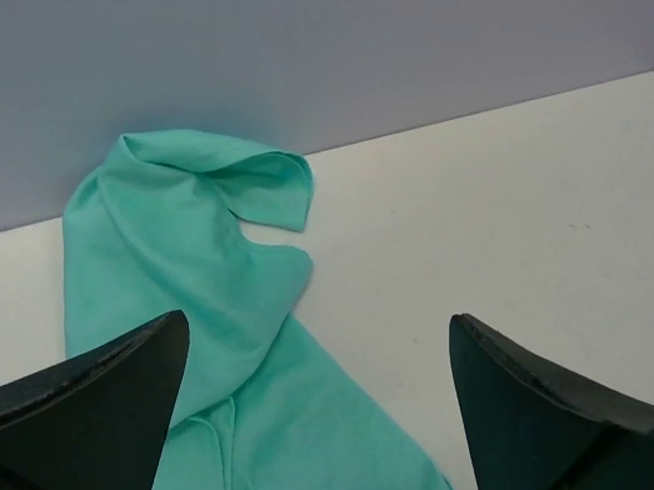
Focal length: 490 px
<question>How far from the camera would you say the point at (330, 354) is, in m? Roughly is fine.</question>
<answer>0.38 m.</answer>
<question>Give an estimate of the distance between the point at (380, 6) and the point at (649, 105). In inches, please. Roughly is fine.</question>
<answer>16 in.</answer>
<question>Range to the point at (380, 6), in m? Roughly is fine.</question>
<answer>0.38 m.</answer>
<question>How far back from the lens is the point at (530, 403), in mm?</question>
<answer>86 mm.</answer>
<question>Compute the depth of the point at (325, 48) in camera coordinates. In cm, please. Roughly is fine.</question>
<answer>40 cm.</answer>
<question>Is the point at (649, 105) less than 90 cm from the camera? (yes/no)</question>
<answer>Yes.</answer>
